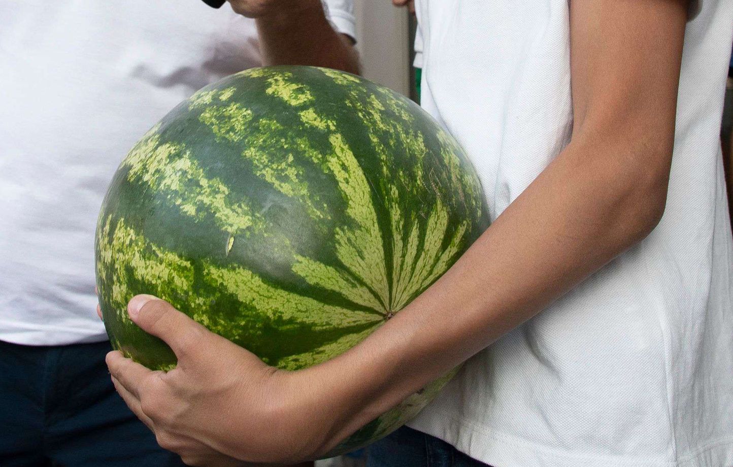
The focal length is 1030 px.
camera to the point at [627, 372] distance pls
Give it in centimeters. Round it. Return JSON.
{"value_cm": 70}

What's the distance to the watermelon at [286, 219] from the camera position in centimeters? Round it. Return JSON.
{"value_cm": 70}

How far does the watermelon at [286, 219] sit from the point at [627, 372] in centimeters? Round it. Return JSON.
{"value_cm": 25}

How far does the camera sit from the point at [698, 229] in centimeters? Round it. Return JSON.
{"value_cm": 72}

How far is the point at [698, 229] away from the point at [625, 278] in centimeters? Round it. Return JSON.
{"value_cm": 7}

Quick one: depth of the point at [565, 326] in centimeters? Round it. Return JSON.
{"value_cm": 72}

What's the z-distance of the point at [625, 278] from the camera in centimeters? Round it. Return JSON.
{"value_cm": 71}

